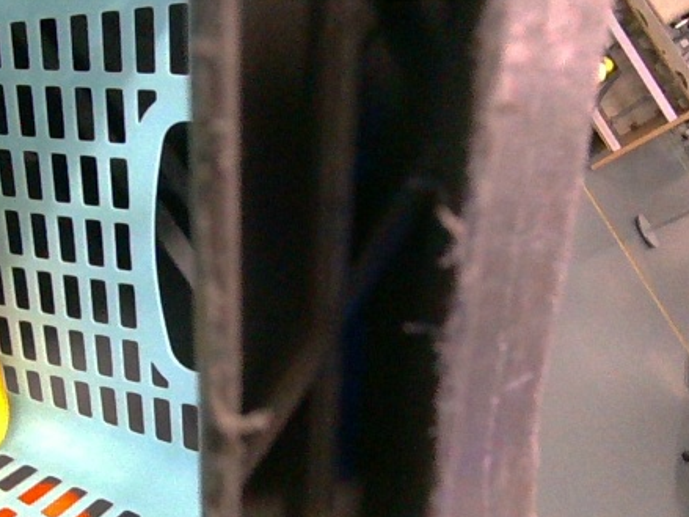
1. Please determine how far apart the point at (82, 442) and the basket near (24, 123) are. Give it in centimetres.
Roughly 15.0 cm
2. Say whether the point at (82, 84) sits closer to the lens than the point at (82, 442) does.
Yes
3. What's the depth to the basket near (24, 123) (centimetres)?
Roughly 25.6 cm
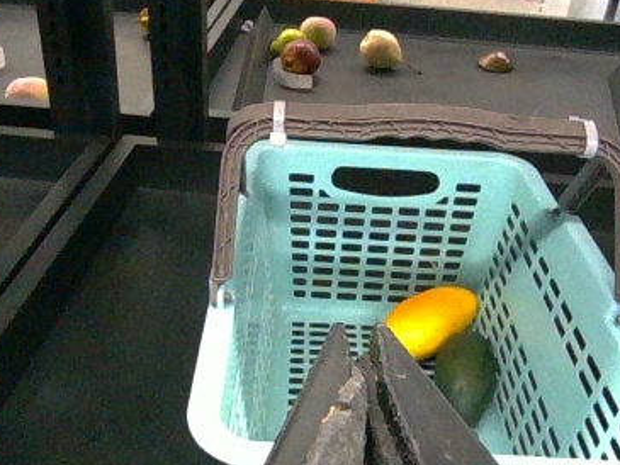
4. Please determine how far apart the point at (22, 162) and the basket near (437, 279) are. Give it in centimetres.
Roughly 60.4 cm
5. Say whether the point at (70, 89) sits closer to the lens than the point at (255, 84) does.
Yes
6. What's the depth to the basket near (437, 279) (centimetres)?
Roughly 71.9 cm
